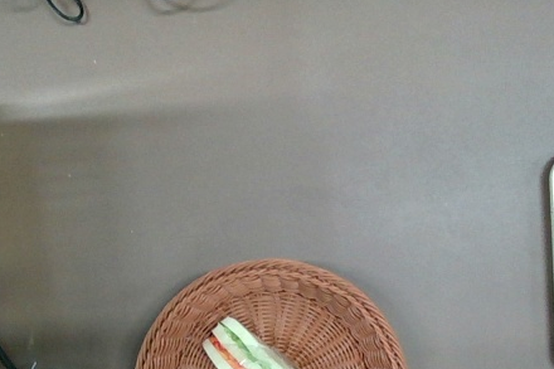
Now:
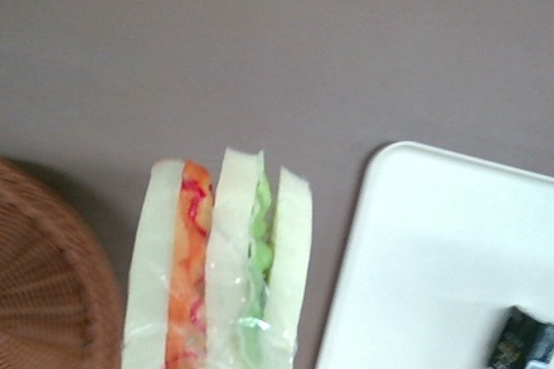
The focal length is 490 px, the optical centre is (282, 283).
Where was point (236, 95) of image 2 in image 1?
[434, 158]
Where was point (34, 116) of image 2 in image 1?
[298, 218]
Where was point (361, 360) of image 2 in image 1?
out of view
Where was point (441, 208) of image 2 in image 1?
out of view
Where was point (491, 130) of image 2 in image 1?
out of view
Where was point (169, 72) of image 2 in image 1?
[383, 158]
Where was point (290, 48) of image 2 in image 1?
[464, 113]
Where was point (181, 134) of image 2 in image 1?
[402, 198]
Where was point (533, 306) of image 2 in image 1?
out of view
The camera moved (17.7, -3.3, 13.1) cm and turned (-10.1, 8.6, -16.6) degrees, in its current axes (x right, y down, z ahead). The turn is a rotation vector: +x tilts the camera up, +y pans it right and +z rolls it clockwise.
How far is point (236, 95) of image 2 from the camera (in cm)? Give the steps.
Same point in image 1: (434, 158)
Lens distortion: small
Without the rotation = (434, 158) rotated by (10.1, -8.6, 16.6) degrees = (405, 109)
Disparity in x = 405 − 236 = 169 px
Pixels from centre = 405 − 282 = 123 px
Depth = (focal length × move right − pixels from centre × move ahead) / disparity = (490 × 17.7 − 123 × 13.1) / 169 = (8673 − 1611.3) / 169 = 7061.7 / 169 = 41.8 cm
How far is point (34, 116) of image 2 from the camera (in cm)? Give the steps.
Same point in image 1: (298, 218)
Lens distortion: small
Without the rotation = (298, 218) rotated by (10.1, -8.6, 16.6) degrees = (256, 125)
Disparity in x = 256 − 34 = 222 px
Pixels from centre = 256 − 282 = -26 px
Depth = (focal length × move right − pixels from centre × move ahead) / disparity = (490 × 17.7 − (-26) × 13.1) / 222 = (8673 − (-340.6)) / 222 = 9013.6 / 222 = 40.6 cm
